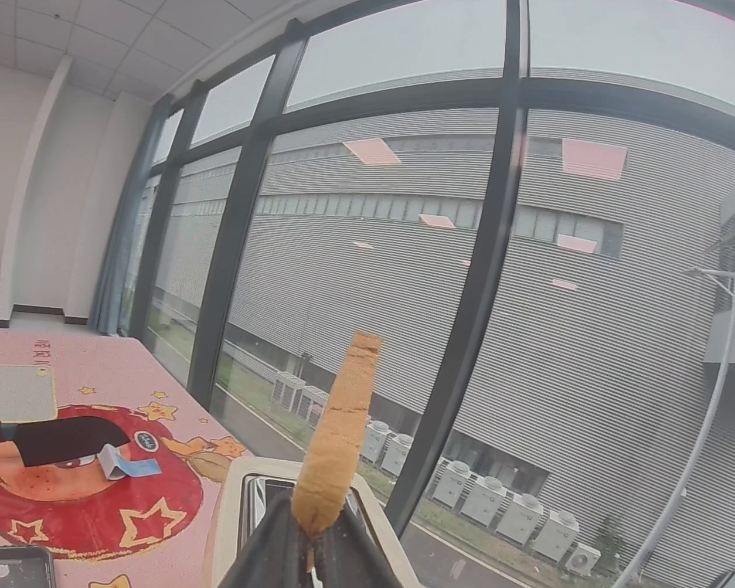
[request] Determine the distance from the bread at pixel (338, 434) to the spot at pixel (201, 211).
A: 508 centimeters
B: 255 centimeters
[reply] B: 255 centimeters
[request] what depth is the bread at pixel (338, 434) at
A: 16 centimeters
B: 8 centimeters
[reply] B: 8 centimeters
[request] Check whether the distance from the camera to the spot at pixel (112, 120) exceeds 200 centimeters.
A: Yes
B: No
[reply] A: Yes
